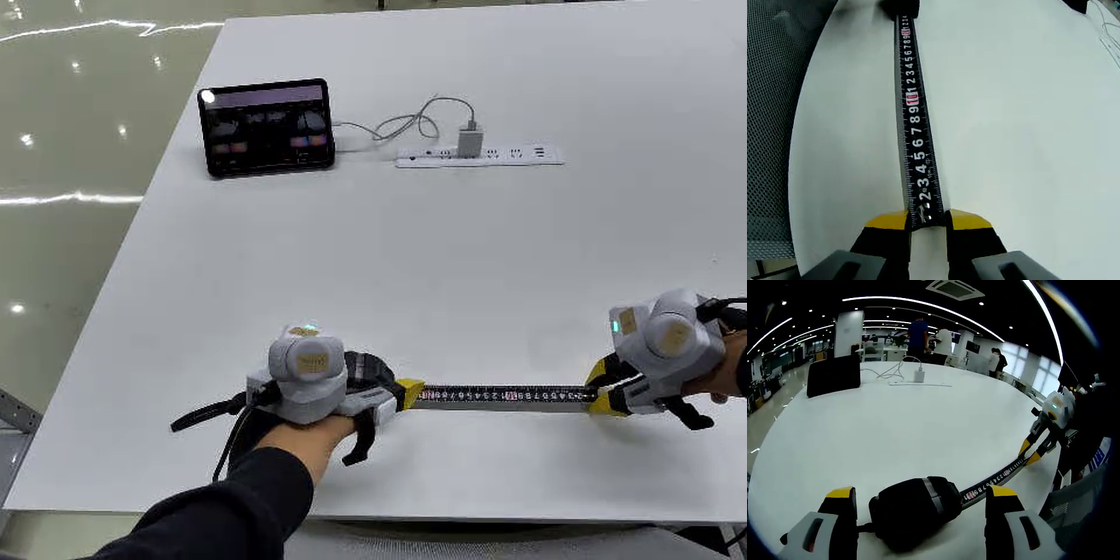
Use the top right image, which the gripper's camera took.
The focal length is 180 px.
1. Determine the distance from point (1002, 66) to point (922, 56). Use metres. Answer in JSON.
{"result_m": 0.090}
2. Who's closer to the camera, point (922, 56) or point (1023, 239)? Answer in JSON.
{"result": "point (1023, 239)"}
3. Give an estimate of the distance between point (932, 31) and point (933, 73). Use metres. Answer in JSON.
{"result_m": 0.074}
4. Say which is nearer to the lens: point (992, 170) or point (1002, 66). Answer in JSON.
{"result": "point (992, 170)"}
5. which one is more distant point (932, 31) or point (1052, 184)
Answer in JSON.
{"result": "point (932, 31)"}
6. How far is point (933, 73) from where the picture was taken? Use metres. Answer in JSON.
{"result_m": 0.176}
